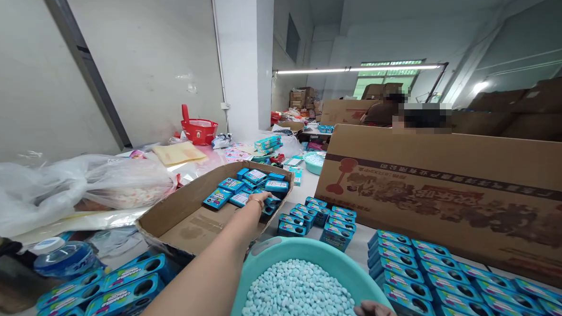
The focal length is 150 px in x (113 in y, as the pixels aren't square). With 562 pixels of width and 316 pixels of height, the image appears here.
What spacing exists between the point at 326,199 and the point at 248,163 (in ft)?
1.552

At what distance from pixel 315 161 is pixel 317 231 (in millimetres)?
572

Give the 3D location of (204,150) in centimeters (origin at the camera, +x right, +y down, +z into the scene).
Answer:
(-55.1, -7.6, 104.6)

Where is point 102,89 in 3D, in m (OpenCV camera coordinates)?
(-0.882, -0.451, 0.675)

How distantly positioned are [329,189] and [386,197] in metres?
0.188

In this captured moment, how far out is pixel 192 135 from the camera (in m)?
1.042

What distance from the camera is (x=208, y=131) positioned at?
3.490ft

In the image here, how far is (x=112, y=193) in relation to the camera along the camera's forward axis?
540mm

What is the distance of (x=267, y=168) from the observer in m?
0.821

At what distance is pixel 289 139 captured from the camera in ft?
4.493

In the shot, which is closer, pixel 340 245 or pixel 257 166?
pixel 340 245

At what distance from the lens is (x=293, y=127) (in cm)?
204.7

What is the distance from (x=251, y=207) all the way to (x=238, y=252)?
0.517 feet

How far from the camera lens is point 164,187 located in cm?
67.8

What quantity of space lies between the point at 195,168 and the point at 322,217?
0.720 meters

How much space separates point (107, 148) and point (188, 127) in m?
0.519

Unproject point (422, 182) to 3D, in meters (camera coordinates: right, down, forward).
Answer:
(0.429, 0.099, 0.480)

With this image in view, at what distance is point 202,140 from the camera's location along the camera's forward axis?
107.0 centimetres

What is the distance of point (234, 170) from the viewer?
843 millimetres
